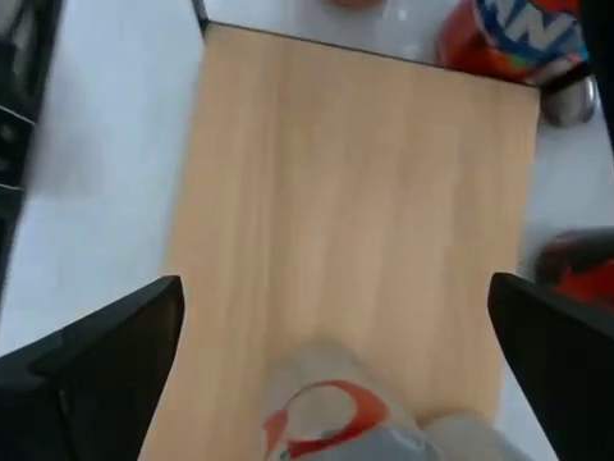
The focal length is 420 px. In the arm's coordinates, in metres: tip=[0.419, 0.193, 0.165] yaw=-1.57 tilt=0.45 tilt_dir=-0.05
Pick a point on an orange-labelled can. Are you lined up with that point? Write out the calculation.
Orange-labelled can: pixel (518, 32)
Spot straight below the gripper: (313, 283)
Offset right in the picture ≈ 0.099 m
Offset up in the picture ≈ 0.122 m
Picture right, in the arm's axes = (cos(yaw), sin(yaw)) = (cos(-1.57), sin(-1.57)) = (0.001, -1.000)
Picture up, in the arm's axes = (-sin(yaw), cos(yaw)) = (1.000, 0.001)
Move = offset right · picture right + offset up · picture up = 0.099 · (0.001, -1.000) + 0.122 · (1.000, 0.001) = (0.122, -0.099) m
New position = tip + move = (0.419, 0.193) + (0.122, -0.099) = (0.541, 0.094) m
Length of the move = √(0.122² + (-0.099)²) = 0.157 m
Lined up (within 0.02 m)? 0.157 ≥ 0.02, so no
